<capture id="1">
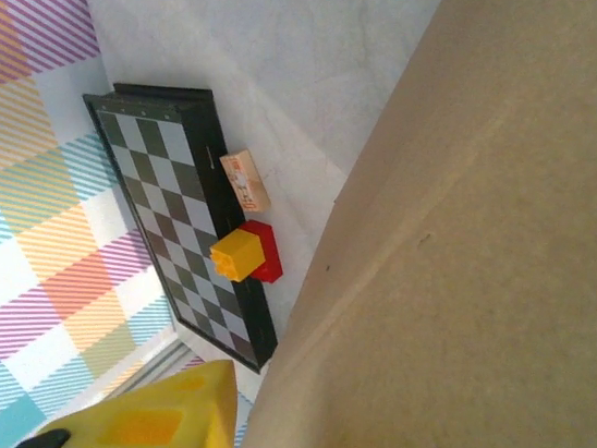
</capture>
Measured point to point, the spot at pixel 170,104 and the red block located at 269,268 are 18.9 cm apart.
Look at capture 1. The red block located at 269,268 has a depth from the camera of 44.9 cm.
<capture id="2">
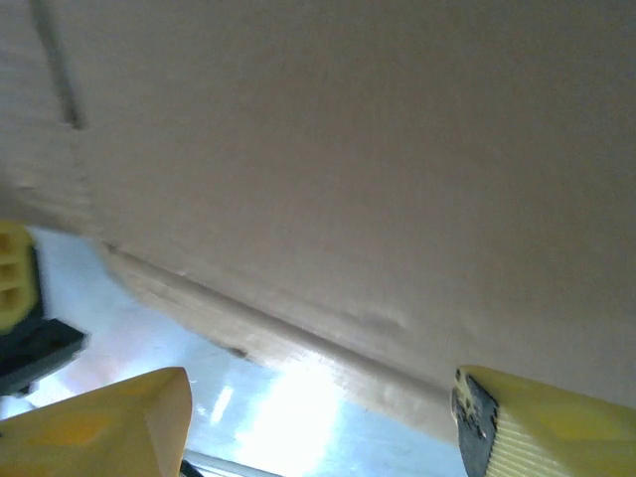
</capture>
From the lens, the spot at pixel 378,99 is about 10.1 cm away.
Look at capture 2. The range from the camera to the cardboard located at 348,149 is 11.3 cm.
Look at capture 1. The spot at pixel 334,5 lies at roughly 26.6 cm from the camera.
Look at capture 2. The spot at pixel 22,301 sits 17.0 cm from the camera.
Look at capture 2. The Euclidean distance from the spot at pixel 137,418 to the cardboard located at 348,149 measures 8.4 cm.
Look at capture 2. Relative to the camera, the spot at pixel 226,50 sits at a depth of 10.9 cm.
